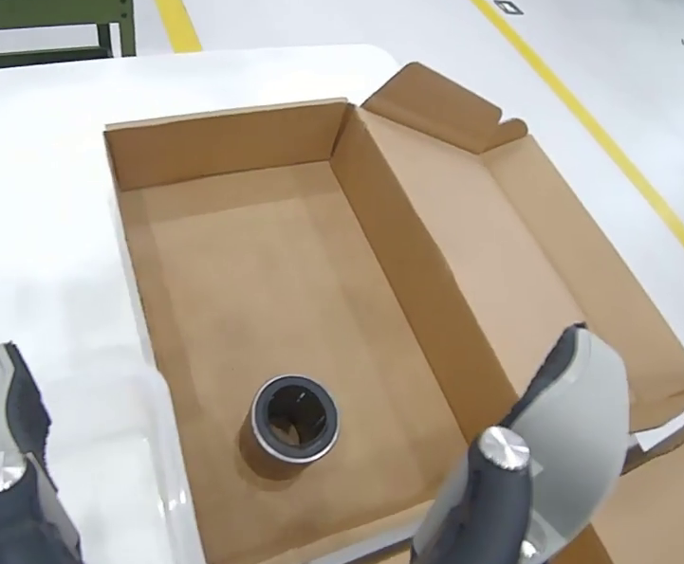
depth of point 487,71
It's about 177.8 cm away.

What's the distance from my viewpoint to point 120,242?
It's 33.7 cm away.

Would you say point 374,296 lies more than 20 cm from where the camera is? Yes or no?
Yes

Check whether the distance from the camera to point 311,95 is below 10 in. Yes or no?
No

